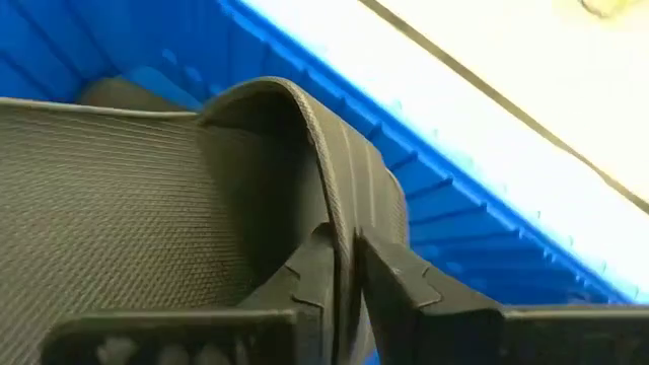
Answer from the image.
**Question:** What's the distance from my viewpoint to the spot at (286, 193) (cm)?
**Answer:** Roughly 15.5 cm from the viewpoint.

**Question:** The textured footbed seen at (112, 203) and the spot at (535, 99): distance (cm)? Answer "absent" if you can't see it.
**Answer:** Just about 52.7 cm.

